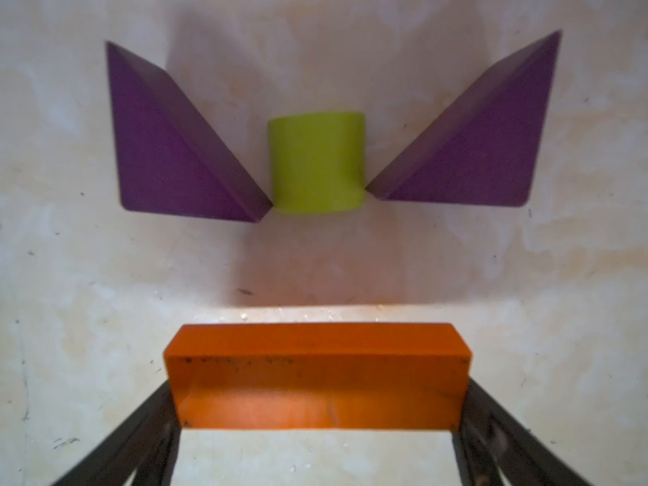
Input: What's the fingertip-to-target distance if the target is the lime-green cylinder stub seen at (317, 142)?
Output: 8.0 cm
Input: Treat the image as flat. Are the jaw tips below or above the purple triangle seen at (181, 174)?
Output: below
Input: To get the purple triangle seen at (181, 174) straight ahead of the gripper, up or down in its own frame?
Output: up
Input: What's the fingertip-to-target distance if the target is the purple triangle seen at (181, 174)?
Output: 7.9 cm
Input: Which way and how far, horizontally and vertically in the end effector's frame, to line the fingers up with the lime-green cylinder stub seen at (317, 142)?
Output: right by 0.3 cm / up by 7.4 cm
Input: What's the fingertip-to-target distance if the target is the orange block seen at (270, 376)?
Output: 2.5 cm
